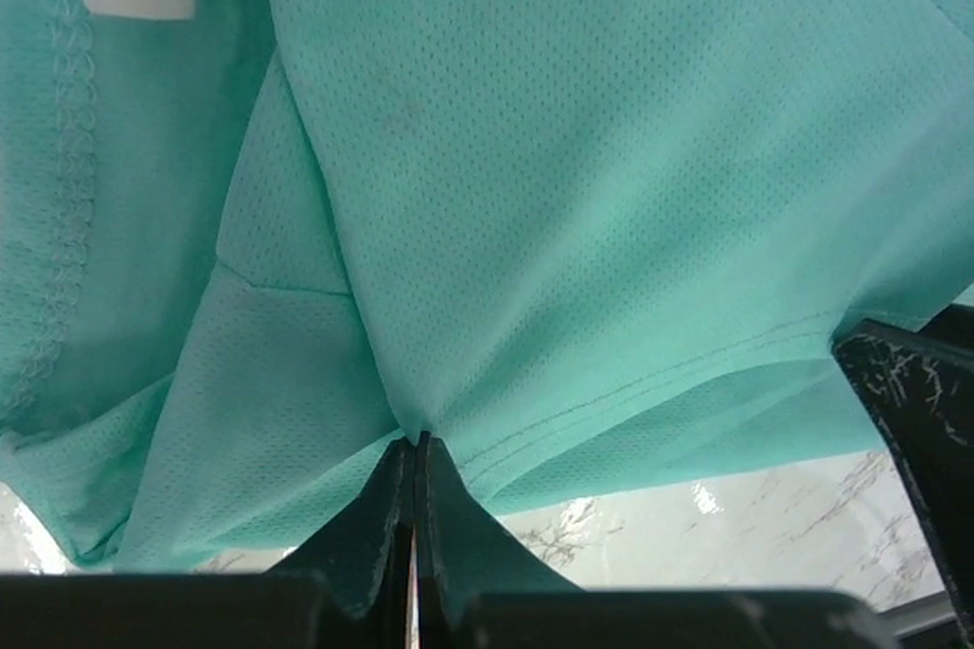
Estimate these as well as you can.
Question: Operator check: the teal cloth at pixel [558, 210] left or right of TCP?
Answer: The teal cloth at pixel [558, 210]? right.

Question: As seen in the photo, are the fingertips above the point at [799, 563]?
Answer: Yes.

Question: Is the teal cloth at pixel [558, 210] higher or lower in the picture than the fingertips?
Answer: In the picture, the teal cloth at pixel [558, 210] appears higher than the fingertips.

